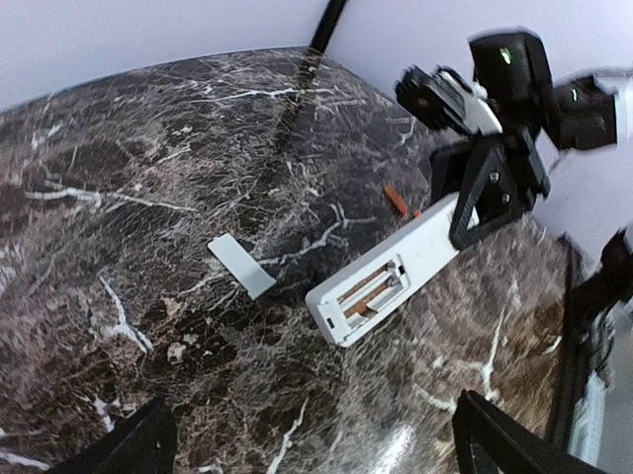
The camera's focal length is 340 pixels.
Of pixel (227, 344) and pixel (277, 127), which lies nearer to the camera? Pixel (227, 344)
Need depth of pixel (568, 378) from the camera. 32.6 cm
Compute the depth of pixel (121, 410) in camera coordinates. 17.5 cm
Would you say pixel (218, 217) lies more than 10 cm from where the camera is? Yes
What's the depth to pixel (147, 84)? 39.4 cm
